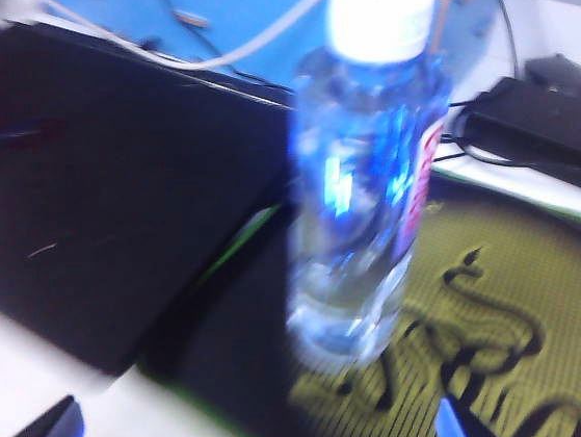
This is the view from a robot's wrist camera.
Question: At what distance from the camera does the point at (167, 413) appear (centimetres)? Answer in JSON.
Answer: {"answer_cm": 23.3}

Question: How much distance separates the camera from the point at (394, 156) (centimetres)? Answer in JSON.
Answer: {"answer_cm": 16.0}

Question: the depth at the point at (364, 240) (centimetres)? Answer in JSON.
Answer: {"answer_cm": 18.6}

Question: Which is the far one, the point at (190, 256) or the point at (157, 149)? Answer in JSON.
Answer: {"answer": "point at (157, 149)"}

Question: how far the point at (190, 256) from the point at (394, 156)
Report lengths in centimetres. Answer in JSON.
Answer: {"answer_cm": 15.5}

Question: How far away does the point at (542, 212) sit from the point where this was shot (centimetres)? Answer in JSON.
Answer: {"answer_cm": 33.0}

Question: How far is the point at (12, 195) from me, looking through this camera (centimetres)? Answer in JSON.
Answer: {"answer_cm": 30.7}

